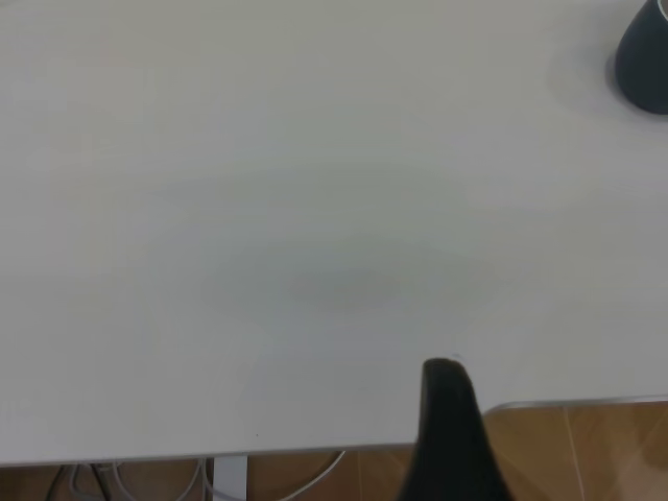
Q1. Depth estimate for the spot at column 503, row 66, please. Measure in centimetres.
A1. 57.9 cm.

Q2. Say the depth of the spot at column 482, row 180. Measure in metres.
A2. 0.530 m.

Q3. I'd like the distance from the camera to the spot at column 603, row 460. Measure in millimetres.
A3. 1239 mm.

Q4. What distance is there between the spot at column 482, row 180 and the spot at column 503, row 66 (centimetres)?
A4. 12.2 cm.

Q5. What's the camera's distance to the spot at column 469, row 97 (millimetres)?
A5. 566 mm.

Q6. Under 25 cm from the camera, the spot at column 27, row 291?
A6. Nope.

